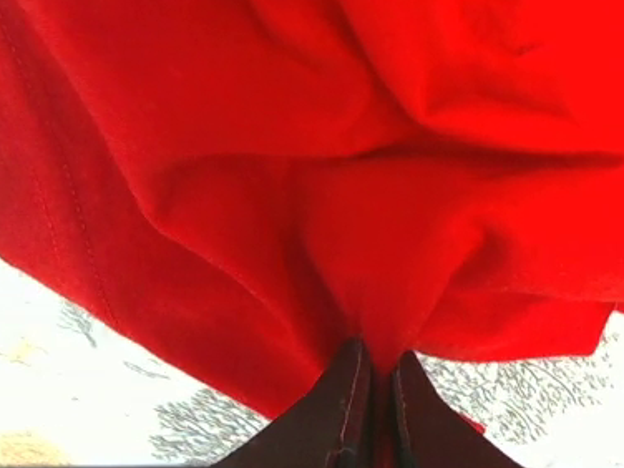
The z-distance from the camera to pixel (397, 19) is 118 mm.
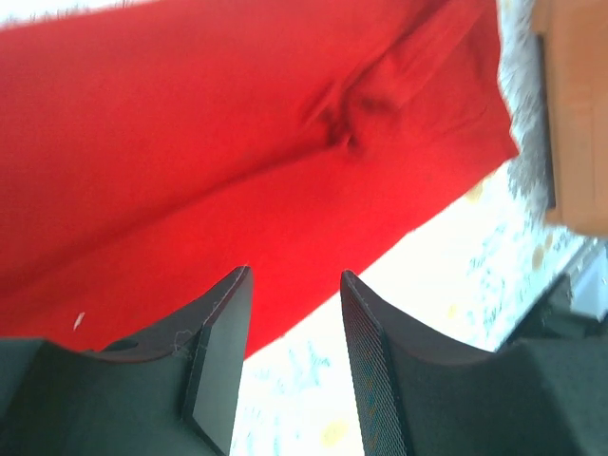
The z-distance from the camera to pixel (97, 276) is 195 mm.
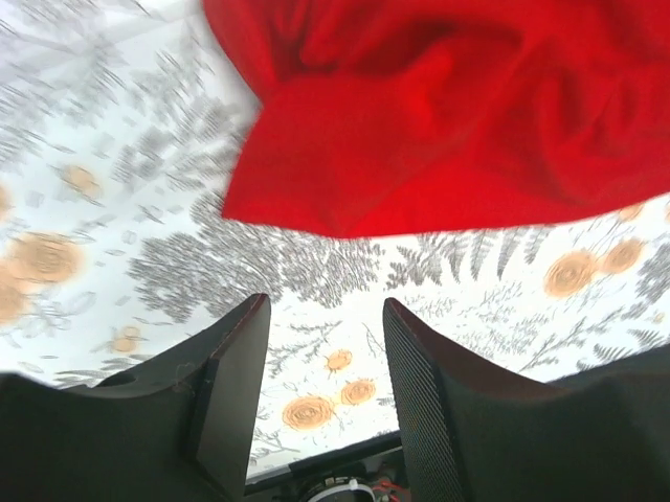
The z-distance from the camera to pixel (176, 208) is 211 mm.
